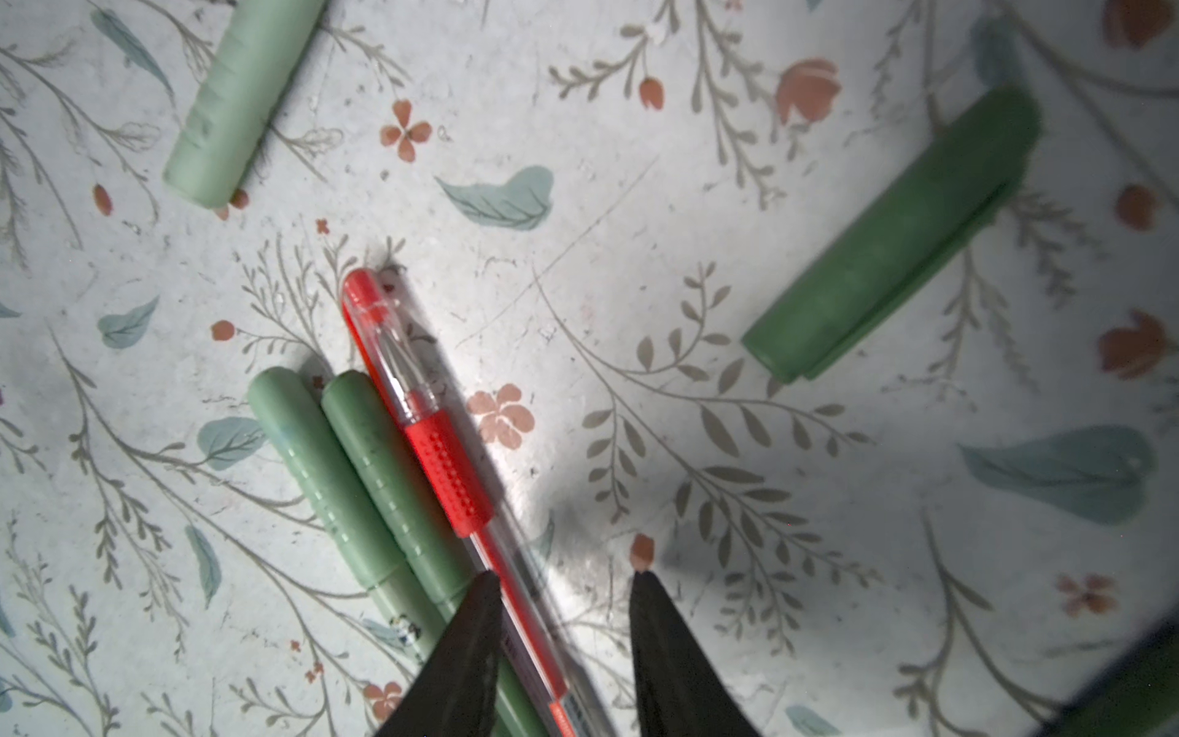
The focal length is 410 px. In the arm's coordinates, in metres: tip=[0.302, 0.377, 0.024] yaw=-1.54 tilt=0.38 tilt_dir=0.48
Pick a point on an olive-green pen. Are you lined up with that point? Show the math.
Olive-green pen: at (390, 474)
Going straight down, the gripper lands at: (581, 564)
Error right in the image: about -0.045 m
Error up in the image: about 0.024 m
Image right, in the arm's axes = (cos(yaw), sin(yaw)) = (cos(-1.54), sin(-1.54)) = (0.031, -1.000)
Image up, in the arm's axes = (-sin(yaw), cos(yaw)) = (1.000, 0.031)
Move = error right * image right + error up * image up = -0.045 * (0.031, -1.000) + 0.024 * (1.000, 0.031) = (0.023, 0.046) m
Target = tip + move = (0.302, 0.377) + (0.023, 0.046) = (0.325, 0.423) m
Length of the move = sqrt(0.023^2 + 0.046^2) = 0.051 m
Lined up (within 0.02 m)? 0.051 >= 0.02, so no
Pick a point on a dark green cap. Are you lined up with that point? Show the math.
Dark green cap: at (947, 195)
Going straight down, the gripper lands at: (581, 564)
Error right in the image: about 0.066 m
Error up in the image: about 0.080 m
Image right, in the arm's axes = (cos(yaw), sin(yaw)) = (cos(-1.54), sin(-1.54)) = (0.031, -1.000)
Image up, in the arm's axes = (-sin(yaw), cos(yaw)) = (1.000, 0.031)
Move = error right * image right + error up * image up = 0.066 * (0.031, -1.000) + 0.080 * (1.000, 0.031) = (0.082, -0.064) m
Target = tip + move = (0.302, 0.377) + (0.082, -0.064) = (0.384, 0.313) m
Length of the move = sqrt(0.082^2 + (-0.064)^2) = 0.104 m
Lined up (within 0.02 m)? 0.104 >= 0.02, so no
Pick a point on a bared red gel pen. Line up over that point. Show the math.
Bared red gel pen: at (370, 311)
Going straight down, the gripper lands at: (581, 564)
Error right in the image: about -0.050 m
Error up in the image: about 0.061 m
Image right, in the arm's axes = (cos(yaw), sin(yaw)) = (cos(-1.54), sin(-1.54)) = (0.031, -1.000)
Image up, in the arm's axes = (-sin(yaw), cos(yaw)) = (1.000, 0.031)
Move = error right * image right + error up * image up = -0.050 * (0.031, -1.000) + 0.061 * (1.000, 0.031) = (0.059, 0.052) m
Target = tip + move = (0.302, 0.377) + (0.059, 0.052) = (0.361, 0.429) m
Length of the move = sqrt(0.059^2 + 0.052^2) = 0.079 m
Lined up to begin with (within 0.02 m)? 0.079 >= 0.02, so no
